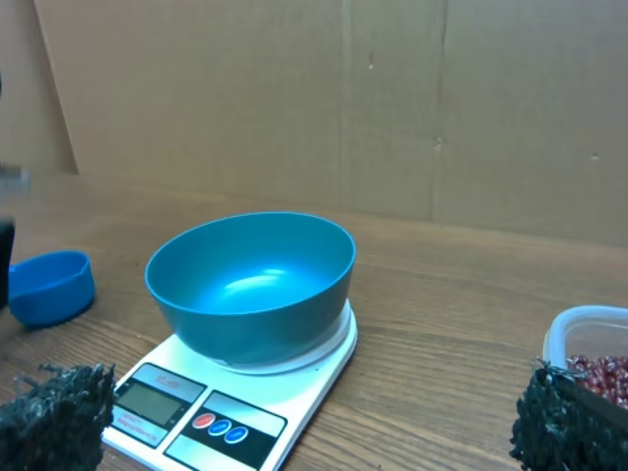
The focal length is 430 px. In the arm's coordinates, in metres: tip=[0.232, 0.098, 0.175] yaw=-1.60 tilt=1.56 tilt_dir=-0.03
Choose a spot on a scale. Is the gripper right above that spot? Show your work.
Scale: at (209, 416)
Going straight down, the gripper lands: below the image
Gap right in the image: about -0.087 m
Gap up in the image: about 0.146 m
Image right, in the arm's axes = (cos(yaw), sin(yaw)) = (cos(-1.60), sin(-1.60)) = (-0.029, -1.000)
Image up, in the arm's axes = (-sin(yaw), cos(yaw)) = (1.000, -0.029)
Move = gap right * image right + gap up * image up = -0.087 * (-0.029, -1.000) + 0.146 * (1.000, -0.029) = (0.149, 0.083) m
Target = tip + move = (0.232, 0.098) + (0.149, 0.083) = (0.381, 0.181) m
Distance to move = sqrt(0.149^2 + 0.083^2) = 0.171 m
Lined up (within 0.02 m)? 0.171 >= 0.02, so no
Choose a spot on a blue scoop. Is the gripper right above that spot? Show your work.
Blue scoop: at (34, 295)
Going straight down, the gripper lands: below the image
Gap right in the image: about -0.289 m
Gap up in the image: about 0.276 m
Image right, in the arm's axes = (cos(yaw), sin(yaw)) = (cos(-1.60), sin(-1.60)) = (-0.029, -1.000)
Image up, in the arm's axes = (-sin(yaw), cos(yaw)) = (1.000, -0.029)
Move = gap right * image right + gap up * image up = -0.289 * (-0.029, -1.000) + 0.276 * (1.000, -0.029) = (0.284, 0.281) m
Target = tip + move = (0.232, 0.098) + (0.284, 0.281) = (0.516, 0.379) m
Distance to move = sqrt(0.284^2 + 0.281^2) = 0.400 m
Lined up (within 0.02 m)? 0.400 >= 0.02, so no
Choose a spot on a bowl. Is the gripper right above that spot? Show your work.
Bowl: at (247, 279)
Going straight down, the gripper lands: below the image
Gap right in the image: about -0.079 m
Gap up in the image: about 0.286 m
Image right, in the arm's axes = (cos(yaw), sin(yaw)) = (cos(-1.60), sin(-1.60)) = (-0.029, -1.000)
Image up, in the arm's axes = (-sin(yaw), cos(yaw)) = (1.000, -0.029)
Move = gap right * image right + gap up * image up = -0.079 * (-0.029, -1.000) + 0.286 * (1.000, -0.029) = (0.288, 0.071) m
Target = tip + move = (0.232, 0.098) + (0.288, 0.071) = (0.520, 0.169) m
Distance to move = sqrt(0.288^2 + 0.071^2) = 0.297 m
Lined up (within 0.02 m)? 0.297 >= 0.02, so no
